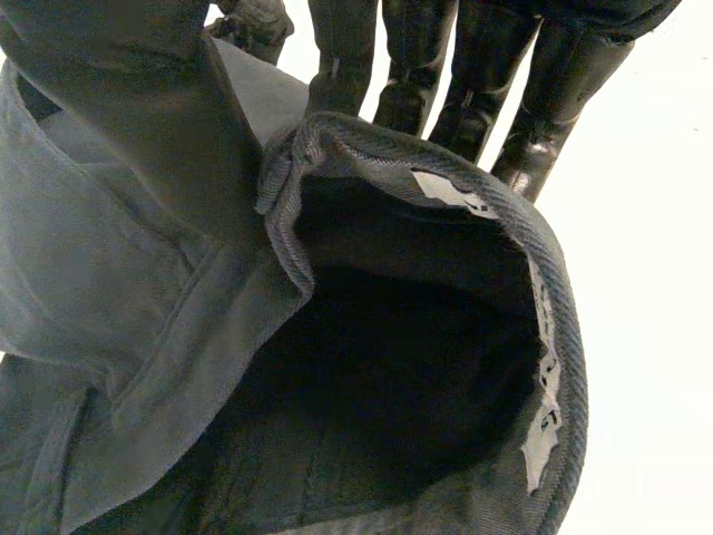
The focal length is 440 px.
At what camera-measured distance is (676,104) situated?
0.585 m

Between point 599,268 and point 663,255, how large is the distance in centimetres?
8.1

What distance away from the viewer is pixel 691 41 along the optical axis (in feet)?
1.870

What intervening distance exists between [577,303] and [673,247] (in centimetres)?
14.8

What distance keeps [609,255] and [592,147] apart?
0.531 feet

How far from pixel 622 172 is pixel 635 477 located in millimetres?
463

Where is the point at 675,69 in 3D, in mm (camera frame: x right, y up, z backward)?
(432, 260, -581)

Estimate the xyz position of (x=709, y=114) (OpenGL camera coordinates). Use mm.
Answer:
(466, 196, -569)

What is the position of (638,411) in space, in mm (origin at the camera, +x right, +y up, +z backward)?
(431, -223, -654)

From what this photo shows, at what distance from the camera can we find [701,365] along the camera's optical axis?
60.7 centimetres

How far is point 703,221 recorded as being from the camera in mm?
585

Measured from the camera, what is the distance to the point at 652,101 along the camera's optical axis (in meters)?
0.598

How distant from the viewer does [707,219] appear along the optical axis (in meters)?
0.583

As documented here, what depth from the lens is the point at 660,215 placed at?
0.609 m

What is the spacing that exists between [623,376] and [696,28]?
1.593ft

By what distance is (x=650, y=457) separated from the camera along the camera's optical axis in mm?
653

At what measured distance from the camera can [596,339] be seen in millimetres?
669

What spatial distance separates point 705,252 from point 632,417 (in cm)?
26.4
